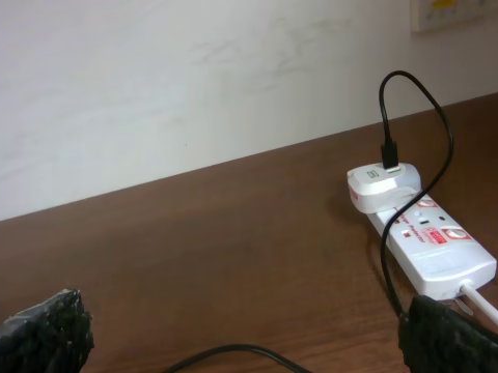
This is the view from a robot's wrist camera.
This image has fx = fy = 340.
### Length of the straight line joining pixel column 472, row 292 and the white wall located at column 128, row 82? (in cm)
54

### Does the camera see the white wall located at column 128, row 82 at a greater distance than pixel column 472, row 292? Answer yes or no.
yes

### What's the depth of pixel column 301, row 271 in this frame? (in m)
0.35

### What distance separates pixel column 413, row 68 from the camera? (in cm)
58

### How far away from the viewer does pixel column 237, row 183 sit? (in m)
0.55

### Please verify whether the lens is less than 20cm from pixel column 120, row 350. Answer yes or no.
no

